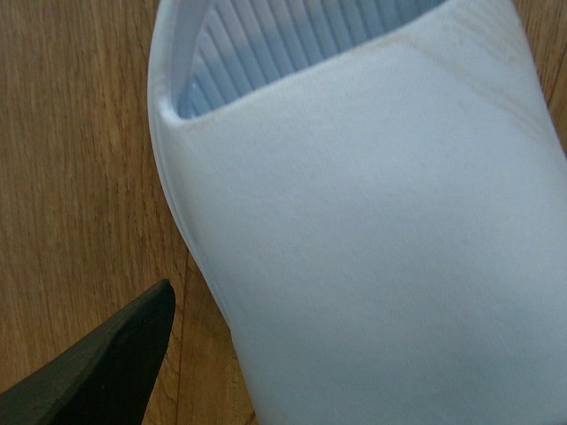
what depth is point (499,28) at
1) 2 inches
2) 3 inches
2
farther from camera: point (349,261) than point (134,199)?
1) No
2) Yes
1
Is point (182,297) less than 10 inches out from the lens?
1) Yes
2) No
1
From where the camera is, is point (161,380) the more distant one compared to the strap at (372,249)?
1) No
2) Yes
2
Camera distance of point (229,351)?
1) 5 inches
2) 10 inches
1
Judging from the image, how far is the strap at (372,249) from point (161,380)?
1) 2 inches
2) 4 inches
2
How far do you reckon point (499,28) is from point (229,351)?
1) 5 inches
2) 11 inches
1
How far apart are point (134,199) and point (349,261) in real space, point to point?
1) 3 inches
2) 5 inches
1
